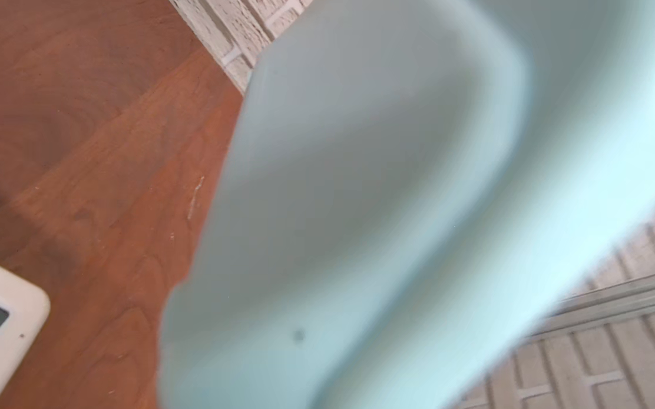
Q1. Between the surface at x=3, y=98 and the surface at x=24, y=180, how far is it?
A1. ~60 mm.

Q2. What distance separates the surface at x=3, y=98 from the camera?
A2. ~262 mm.

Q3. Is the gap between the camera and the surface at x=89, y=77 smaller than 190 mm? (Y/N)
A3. N.

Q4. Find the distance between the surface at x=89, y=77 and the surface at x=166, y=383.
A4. ~346 mm.

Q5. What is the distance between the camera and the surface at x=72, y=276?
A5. ~262 mm.

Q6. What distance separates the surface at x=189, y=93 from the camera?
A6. ~433 mm.

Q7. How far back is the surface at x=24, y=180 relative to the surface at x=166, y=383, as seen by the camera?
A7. ~191 mm.

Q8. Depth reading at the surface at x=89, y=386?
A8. ~249 mm.

